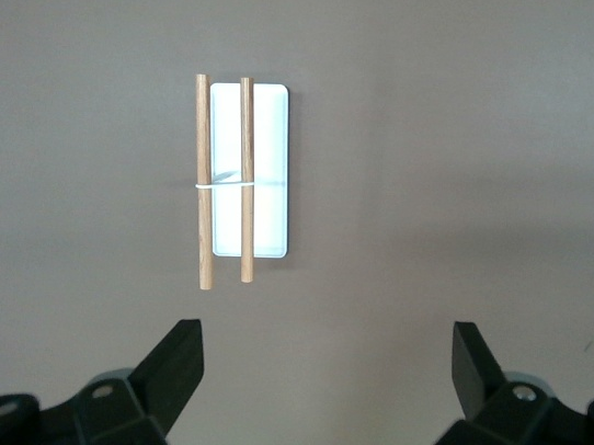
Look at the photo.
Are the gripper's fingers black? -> Yes, both gripper fingers are black.
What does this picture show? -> A pale rectangular object with rounded corners and two wooden rods joined by a thin white piece sits on a plain grey-beige surface, with two black gripper fingers at the bottom of the view.
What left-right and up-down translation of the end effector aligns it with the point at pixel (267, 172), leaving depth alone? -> 110 millimetres left; 44 millimetres up.
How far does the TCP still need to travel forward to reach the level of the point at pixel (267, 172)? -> About 433 millimetres.
